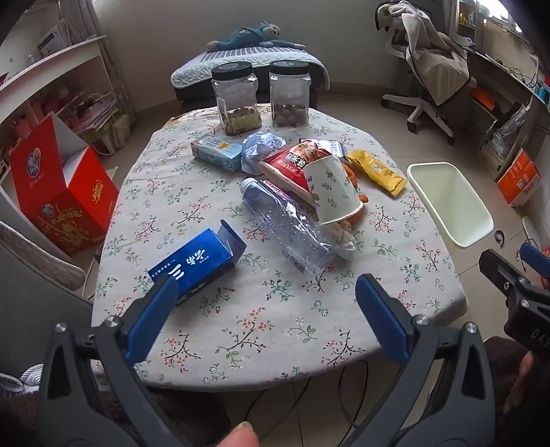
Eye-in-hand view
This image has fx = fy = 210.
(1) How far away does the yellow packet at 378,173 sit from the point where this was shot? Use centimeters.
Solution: 37.0 cm.
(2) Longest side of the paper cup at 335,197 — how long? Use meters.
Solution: 0.080 m.
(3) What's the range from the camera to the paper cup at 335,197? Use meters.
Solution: 0.251 m.
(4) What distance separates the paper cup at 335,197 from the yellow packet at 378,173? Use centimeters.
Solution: 19.2 cm.
